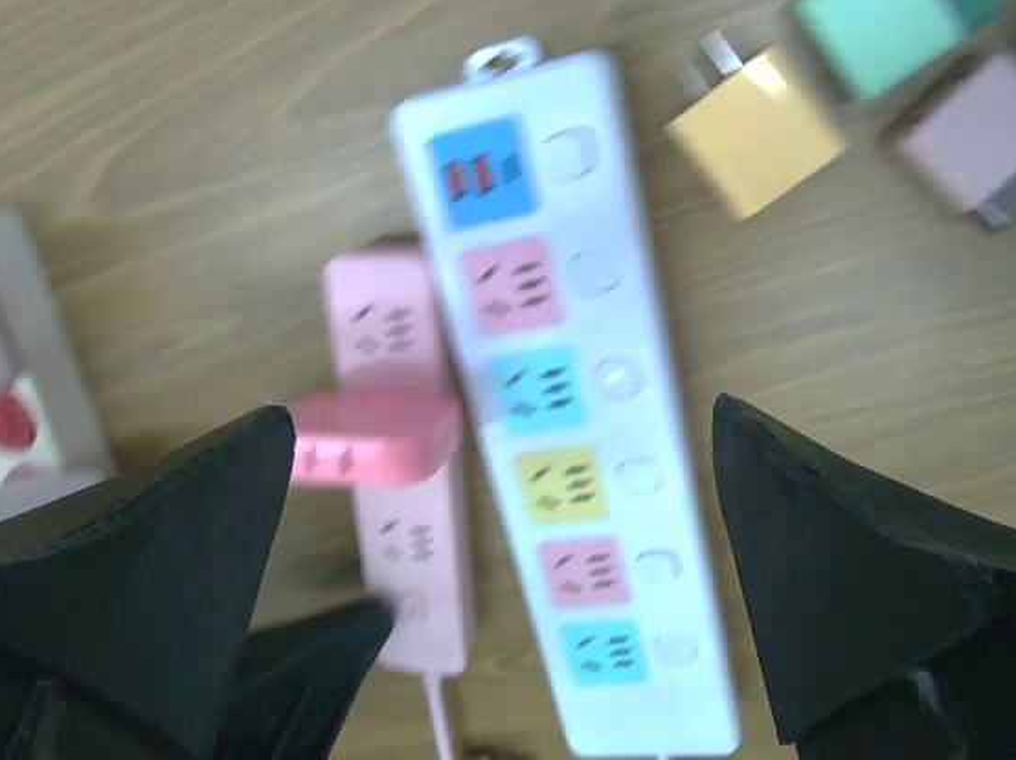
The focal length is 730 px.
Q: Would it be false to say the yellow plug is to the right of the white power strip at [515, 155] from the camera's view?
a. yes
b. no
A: b. no
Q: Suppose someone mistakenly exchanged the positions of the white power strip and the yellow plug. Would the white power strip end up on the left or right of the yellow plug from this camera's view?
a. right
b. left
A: a. right
